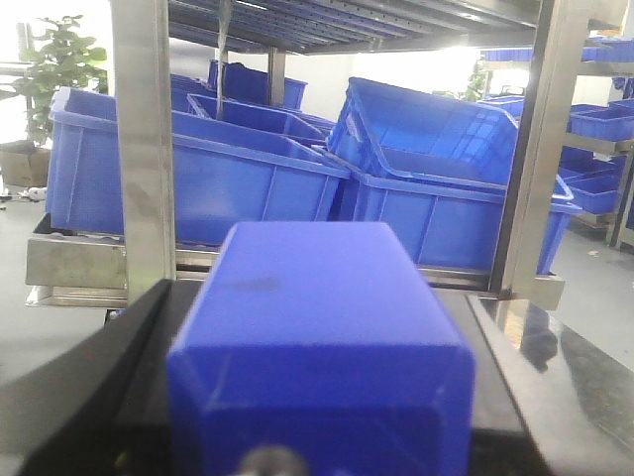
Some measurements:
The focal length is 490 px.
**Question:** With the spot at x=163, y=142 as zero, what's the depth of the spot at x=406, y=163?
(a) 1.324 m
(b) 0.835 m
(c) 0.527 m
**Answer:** (c) 0.527 m

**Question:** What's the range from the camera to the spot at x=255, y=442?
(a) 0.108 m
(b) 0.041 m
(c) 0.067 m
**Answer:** (c) 0.067 m

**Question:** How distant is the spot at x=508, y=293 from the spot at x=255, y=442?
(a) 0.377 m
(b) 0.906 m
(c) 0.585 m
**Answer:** (b) 0.906 m

